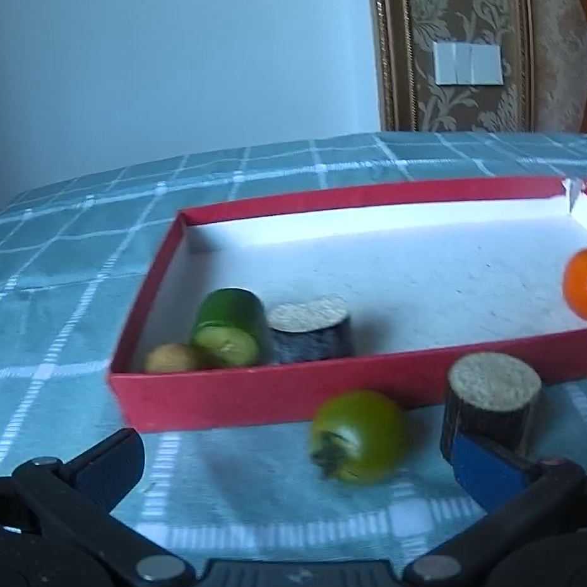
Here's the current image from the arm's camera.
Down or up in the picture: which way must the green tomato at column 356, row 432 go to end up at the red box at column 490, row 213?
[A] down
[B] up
[B] up
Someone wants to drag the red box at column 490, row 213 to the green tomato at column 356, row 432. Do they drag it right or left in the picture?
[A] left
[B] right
[A] left
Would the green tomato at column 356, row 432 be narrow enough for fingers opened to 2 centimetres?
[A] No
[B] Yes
[A] No
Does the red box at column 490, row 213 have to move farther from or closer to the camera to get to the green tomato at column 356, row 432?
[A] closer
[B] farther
[A] closer
